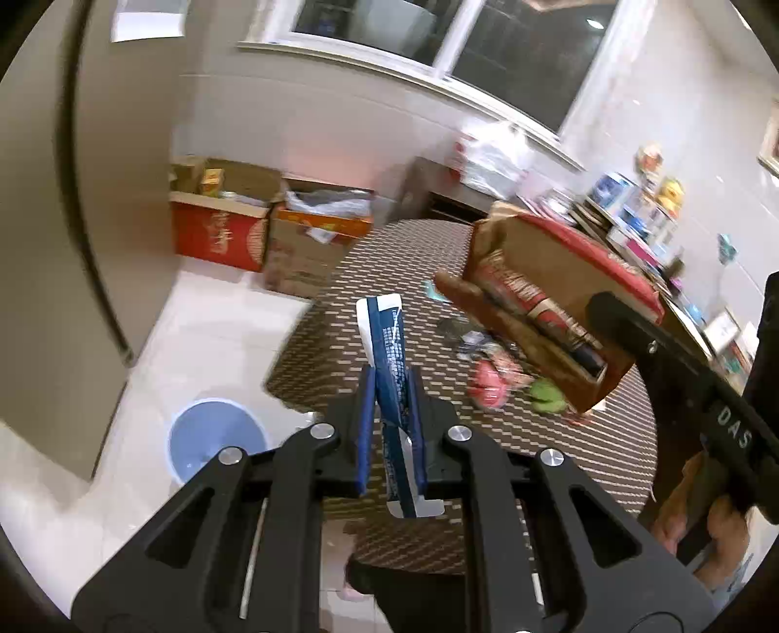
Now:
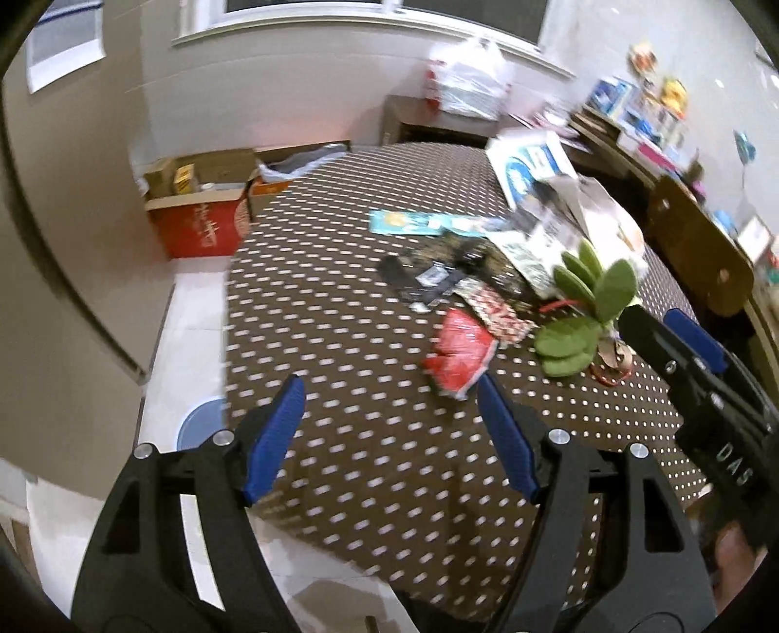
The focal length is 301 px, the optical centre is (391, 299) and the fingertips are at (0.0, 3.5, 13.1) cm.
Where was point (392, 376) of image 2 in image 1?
[448, 396]
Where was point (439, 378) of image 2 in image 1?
[479, 402]
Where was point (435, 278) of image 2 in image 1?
[473, 339]
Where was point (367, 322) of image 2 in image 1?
[429, 360]
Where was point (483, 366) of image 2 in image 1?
[501, 398]
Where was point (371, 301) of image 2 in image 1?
[432, 347]
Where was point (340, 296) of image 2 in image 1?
[411, 340]
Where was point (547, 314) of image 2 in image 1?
[540, 373]
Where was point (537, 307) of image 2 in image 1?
[534, 367]
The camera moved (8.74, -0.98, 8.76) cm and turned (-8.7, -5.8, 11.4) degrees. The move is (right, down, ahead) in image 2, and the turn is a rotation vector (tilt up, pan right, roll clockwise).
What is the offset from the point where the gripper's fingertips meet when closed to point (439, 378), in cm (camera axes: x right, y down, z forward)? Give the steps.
Same point in image 1: (479, 402)
Lens distortion: too large to triangulate
Depth by eye ≈ 15.1 cm
Right of the camera ≈ 2.5 cm
Down from the camera ≈ 4.1 cm
From the fingertips = (right, down, depth) − fingertips = (2.5, 4.1, 15.1) − (0.0, 3.5, 13.1) = (2.5, 0.6, 2.0) cm
Would closing now pinch that exact spot? no
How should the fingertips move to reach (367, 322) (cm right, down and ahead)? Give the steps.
Same point in image 1: (429, 360)
Lens distortion: small
Corrected for the turn = (429, 360) rotated by (8.7, 5.8, -11.4) degrees = (466, 303)
Parallax in x = 466 − 367 = 99 px
Pixels from centre = 466 − 391 = 75 px
Depth = (focal length × move right − pixels from centre × move ahead) ÷ parallax = (301 × 8.74 − 75 × 8.76) ÷ 99 = (2630.74 − 657) ÷ 99 = 1973.74 ÷ 99 = 19.9 cm
Right of the camera = (x − centre x) × depth ÷ focal length = (367 − 391) × 19.9 ÷ 301 = -1.6 cm
Down from the camera = (y − centre y) × depth ÷ focal length = (322 − 299) × 19.9 ÷ 301 = 1.5 cm
From the fingertips = (right, down, depth) − fingertips = (-1.6, 1.5, 19.9) − (0.0, 3.5, 13.1) = (-1.6, -2.0, 6.8) cm
Would closing now pinch that exact spot? no
